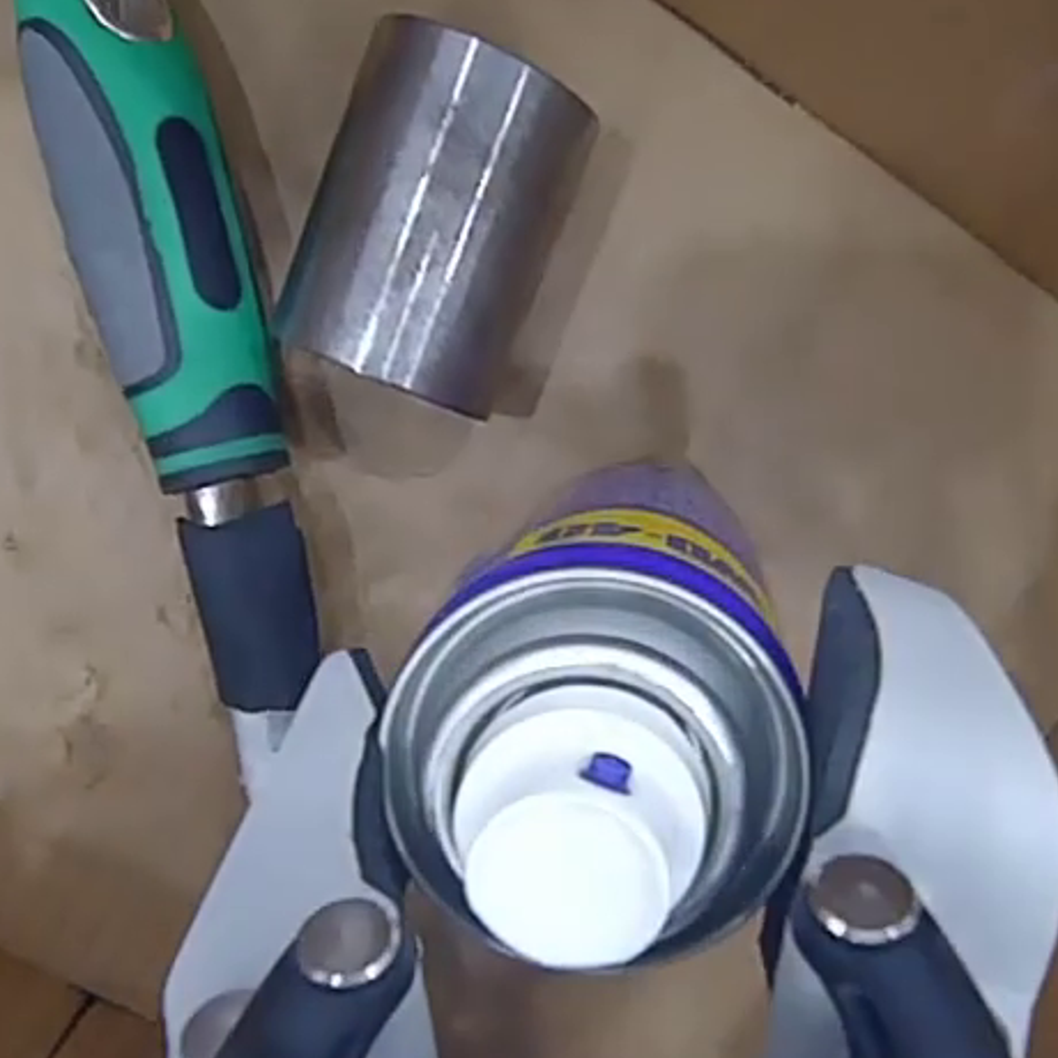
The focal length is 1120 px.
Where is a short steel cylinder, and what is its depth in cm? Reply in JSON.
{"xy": [442, 210], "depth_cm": 18.1}
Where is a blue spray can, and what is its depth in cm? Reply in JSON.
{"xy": [603, 755], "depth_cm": 9.7}
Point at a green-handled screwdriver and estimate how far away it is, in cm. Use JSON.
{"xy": [157, 226], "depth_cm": 18.0}
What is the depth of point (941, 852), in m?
0.093
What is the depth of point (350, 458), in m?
0.220
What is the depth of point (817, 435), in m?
0.231
